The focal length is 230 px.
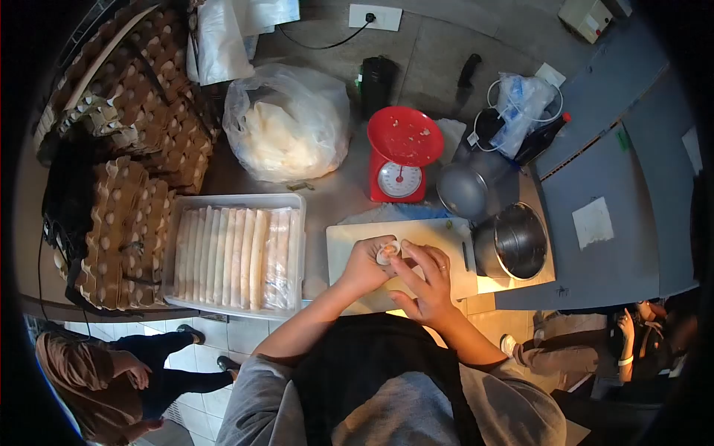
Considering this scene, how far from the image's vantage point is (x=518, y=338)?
122.6 cm

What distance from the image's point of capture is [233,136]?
0.47 metres

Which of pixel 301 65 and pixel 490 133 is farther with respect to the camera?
pixel 490 133

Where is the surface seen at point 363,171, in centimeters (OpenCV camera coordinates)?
(0.7, -15.6, 61.0)

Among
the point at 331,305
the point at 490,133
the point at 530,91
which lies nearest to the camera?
the point at 331,305

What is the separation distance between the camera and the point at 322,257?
21.73 inches

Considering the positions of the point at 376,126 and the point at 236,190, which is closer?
the point at 376,126

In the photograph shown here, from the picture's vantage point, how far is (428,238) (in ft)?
1.78

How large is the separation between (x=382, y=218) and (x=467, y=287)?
28.5 centimetres

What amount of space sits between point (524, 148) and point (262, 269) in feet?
2.86

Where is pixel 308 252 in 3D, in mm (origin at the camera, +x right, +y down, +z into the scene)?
(-132, 60, 563)

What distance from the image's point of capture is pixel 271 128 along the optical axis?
1.665 feet

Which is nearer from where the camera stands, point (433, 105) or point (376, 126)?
point (376, 126)

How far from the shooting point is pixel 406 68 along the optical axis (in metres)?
0.52

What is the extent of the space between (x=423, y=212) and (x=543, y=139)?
1.659ft

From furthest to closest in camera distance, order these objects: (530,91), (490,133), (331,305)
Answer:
(490,133)
(530,91)
(331,305)

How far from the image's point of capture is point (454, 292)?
20.82 inches

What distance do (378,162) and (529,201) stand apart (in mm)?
557

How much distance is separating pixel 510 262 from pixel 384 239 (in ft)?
1.55

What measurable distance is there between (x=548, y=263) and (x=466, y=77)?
0.65 metres

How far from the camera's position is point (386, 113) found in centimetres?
47.3

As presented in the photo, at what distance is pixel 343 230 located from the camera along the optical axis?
1.744 ft

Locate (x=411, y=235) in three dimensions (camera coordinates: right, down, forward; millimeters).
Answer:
(121, 18, 543)
